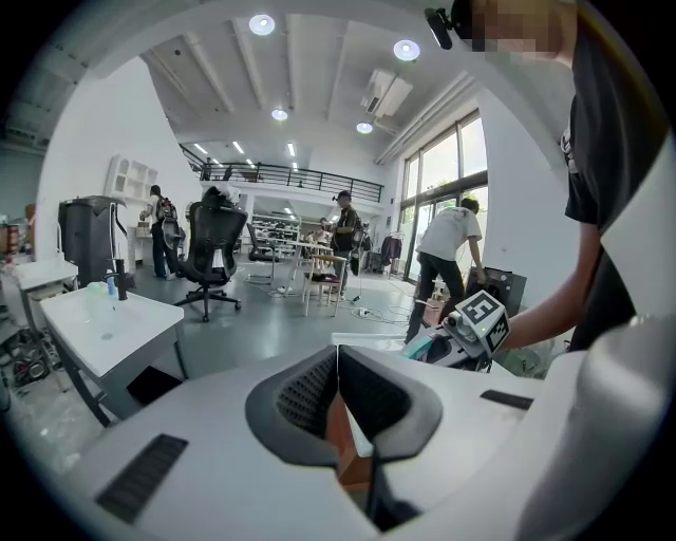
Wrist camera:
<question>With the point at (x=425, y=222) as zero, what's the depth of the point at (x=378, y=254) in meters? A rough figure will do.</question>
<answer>1.4</answer>
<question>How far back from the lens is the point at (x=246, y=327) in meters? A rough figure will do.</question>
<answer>1.3</answer>
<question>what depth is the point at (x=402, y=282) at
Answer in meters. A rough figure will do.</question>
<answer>4.6</answer>
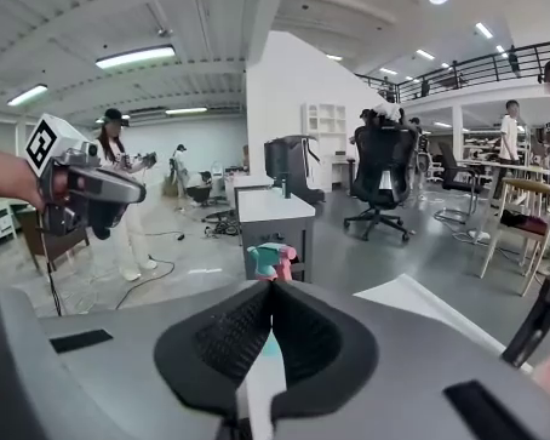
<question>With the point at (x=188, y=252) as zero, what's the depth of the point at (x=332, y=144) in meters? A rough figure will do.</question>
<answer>1.6</answer>
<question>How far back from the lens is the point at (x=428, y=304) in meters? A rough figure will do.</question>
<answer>0.3</answer>
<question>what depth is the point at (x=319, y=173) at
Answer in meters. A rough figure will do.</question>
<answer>2.8</answer>
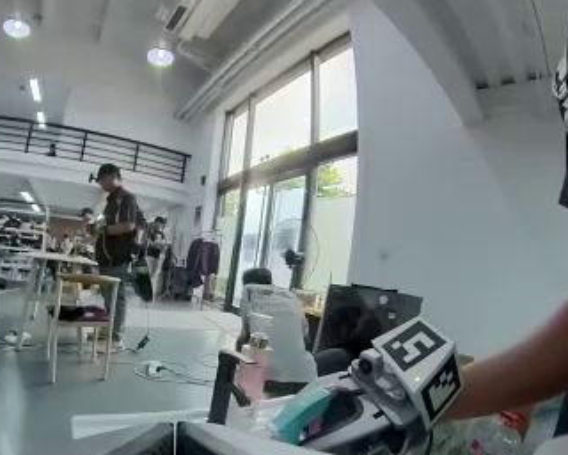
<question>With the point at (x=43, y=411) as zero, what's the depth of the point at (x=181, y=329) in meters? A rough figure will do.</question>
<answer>2.3</answer>
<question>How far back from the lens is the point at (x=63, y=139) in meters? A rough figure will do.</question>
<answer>4.7</answer>
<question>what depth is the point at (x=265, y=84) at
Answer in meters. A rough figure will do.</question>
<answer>5.6</answer>
